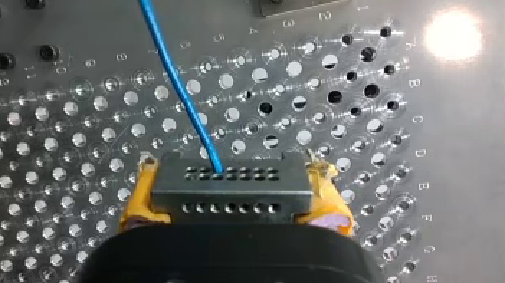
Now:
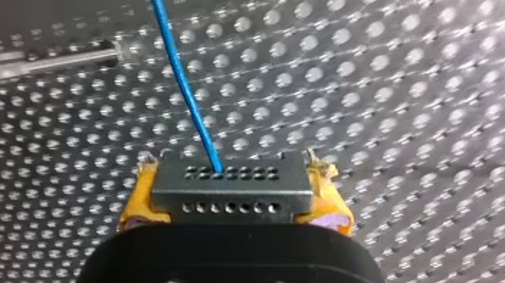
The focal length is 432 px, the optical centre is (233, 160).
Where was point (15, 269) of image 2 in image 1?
out of view
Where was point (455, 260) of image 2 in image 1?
out of view
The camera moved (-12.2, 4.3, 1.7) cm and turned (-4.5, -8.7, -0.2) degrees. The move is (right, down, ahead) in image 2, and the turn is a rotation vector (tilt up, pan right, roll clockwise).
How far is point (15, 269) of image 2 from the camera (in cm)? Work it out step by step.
Same point in image 1: out of view, so can't triangulate
Estimated depth ≈ 45.0 cm
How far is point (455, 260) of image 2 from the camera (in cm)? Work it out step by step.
Same point in image 1: out of view, so can't triangulate
Estimated depth ≈ 31.3 cm
